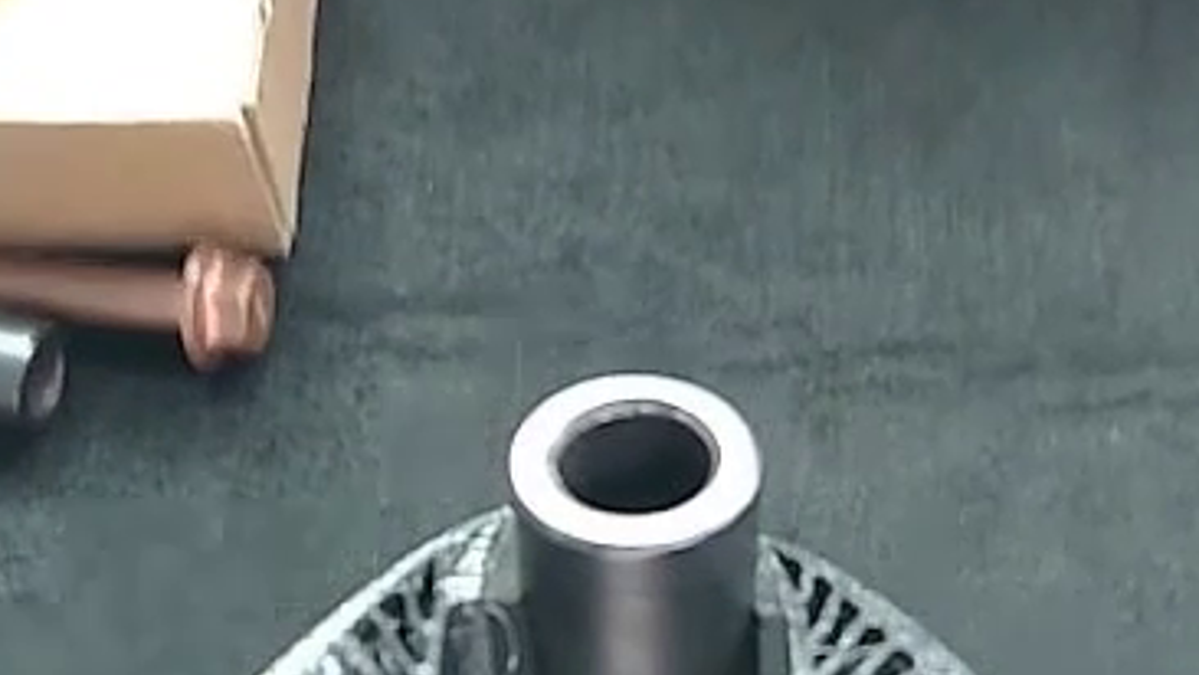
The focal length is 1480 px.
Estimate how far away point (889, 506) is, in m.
0.251
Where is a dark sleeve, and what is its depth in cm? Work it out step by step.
Position in the image: (637, 604)
Endpoints: (518, 601), (754, 607)
Size in the image = √((754 − 518)² + (607 − 601)²) = 236 px
True size ≈ 1.8 cm
Depth = focal length × true size / size in the image = 1480 × 1.8 / 236 = 11.3 cm
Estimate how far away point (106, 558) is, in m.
0.237
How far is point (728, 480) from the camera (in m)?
0.112
